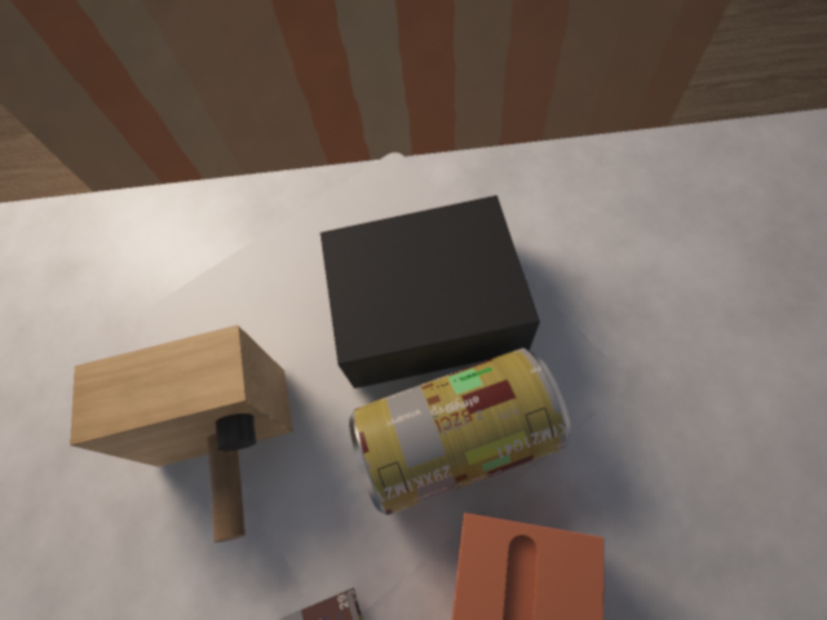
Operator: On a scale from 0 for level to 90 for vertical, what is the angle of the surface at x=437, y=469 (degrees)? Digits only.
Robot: 42
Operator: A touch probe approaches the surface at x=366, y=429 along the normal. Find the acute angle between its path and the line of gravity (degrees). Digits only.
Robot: 21
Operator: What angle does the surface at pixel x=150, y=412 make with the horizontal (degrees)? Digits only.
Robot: 0
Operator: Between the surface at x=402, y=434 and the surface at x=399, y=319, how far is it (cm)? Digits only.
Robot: 8
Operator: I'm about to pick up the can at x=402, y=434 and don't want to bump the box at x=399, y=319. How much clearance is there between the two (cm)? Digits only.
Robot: 1
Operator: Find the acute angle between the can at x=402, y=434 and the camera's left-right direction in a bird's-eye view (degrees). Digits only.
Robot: 19
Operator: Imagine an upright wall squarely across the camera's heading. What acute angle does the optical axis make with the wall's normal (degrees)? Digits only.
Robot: 65
